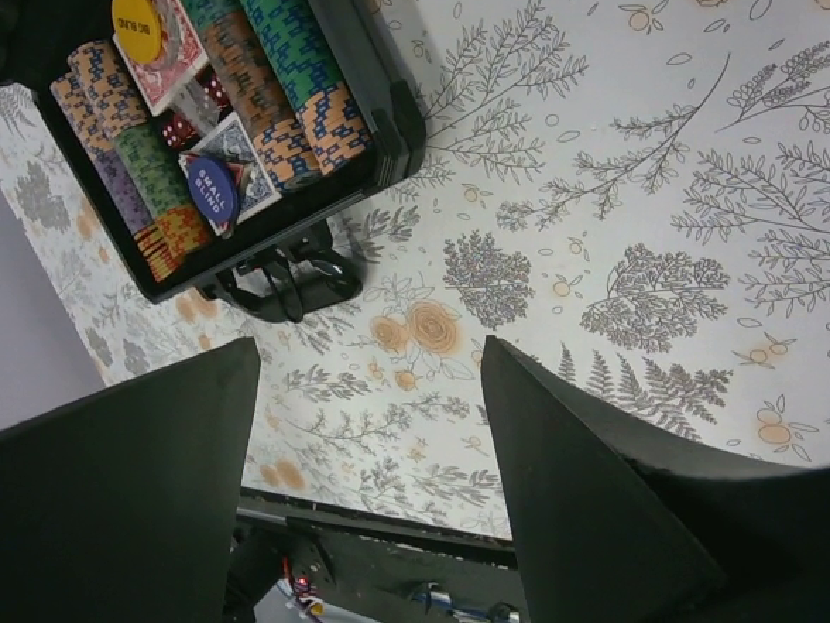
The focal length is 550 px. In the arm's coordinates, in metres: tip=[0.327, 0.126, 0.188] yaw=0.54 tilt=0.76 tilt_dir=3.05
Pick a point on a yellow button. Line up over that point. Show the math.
Yellow button: at (134, 14)
Where the gripper would land: (583, 191)
Offset right in the picture ≈ -0.292 m
Offset up in the picture ≈ 0.081 m
Picture right, in the arm's axes = (cos(yaw), sin(yaw)) = (cos(0.54), sin(0.54)) = (0.858, 0.514)
Picture up, in the arm's axes = (-sin(yaw), cos(yaw)) = (-0.514, 0.858)
Move = offset right · picture right + offset up · picture up = -0.292 · (0.858, 0.514) + 0.081 · (-0.514, 0.858) = (-0.292, -0.081) m
Goal = tip + move = (0.327, 0.126) + (-0.292, -0.081) = (0.035, 0.045) m
Length of the move = √((-0.292)² + (-0.081)²) = 0.303 m
Lined up already (within 0.02 m)? 0.303 ≥ 0.02, so no
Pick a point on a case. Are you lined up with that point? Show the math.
Case: at (13, 9)
Where the gripper would land: (583, 191)
Offset right in the picture ≈ -0.391 m
Offset up in the picture ≈ 0.085 m
Picture right, in the arm's axes = (cos(yaw), sin(yaw)) = (cos(0.54), sin(0.54)) = (0.858, 0.514)
Picture up, in the arm's axes = (-sin(yaw), cos(yaw)) = (-0.514, 0.858)
Move = offset right · picture right + offset up · picture up = -0.391 · (0.858, 0.514) + 0.085 · (-0.514, 0.858) = (-0.379, -0.128) m
Goal = tip + move = (0.327, 0.126) + (-0.379, -0.128) = (-0.052, -0.002) m
Length of the move = √((-0.379)² + (-0.128)²) = 0.400 m
Lined up (within 0.02 m)? 0.400 ≥ 0.02, so no
